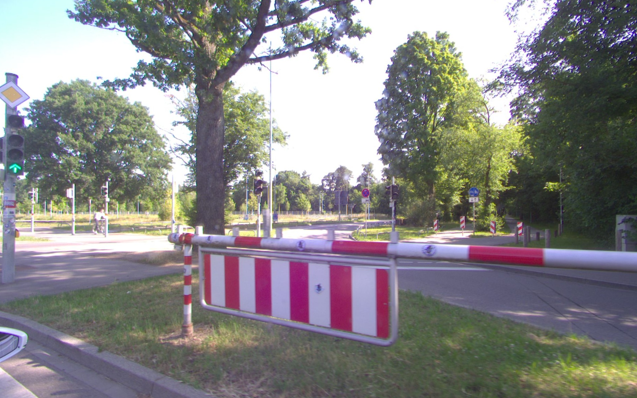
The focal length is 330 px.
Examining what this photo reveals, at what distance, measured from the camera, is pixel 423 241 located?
63.9 ft

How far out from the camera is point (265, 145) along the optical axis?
3151cm

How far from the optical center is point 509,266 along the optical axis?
1001cm

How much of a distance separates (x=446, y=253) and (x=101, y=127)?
52641 millimetres

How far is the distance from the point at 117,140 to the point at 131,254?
39.8 meters

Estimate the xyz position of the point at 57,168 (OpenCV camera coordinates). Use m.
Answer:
(-32.32, -3.63, 40.98)

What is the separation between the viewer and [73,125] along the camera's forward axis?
4219cm

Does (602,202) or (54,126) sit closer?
(602,202)

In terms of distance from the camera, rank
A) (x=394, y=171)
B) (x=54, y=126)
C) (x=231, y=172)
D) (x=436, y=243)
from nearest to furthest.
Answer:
(x=436, y=243), (x=231, y=172), (x=394, y=171), (x=54, y=126)

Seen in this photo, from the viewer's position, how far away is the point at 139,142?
47671 mm

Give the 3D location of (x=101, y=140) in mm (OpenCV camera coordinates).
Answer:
(-30231, -7752, 46025)

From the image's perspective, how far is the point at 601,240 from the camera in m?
16.3

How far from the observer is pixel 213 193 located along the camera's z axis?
1038cm

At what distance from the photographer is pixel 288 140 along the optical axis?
3258 centimetres

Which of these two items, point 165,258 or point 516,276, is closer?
point 516,276

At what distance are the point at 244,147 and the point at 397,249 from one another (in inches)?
735

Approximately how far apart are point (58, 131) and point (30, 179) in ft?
24.2

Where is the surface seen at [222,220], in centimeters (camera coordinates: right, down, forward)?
(-307, 68, 1058)

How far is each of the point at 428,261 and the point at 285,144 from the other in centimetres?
2157

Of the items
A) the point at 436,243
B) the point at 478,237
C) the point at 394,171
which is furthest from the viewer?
the point at 394,171

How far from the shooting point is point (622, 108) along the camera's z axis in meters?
10.0

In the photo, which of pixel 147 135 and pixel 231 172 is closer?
pixel 231 172

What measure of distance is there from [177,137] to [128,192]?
70.1ft
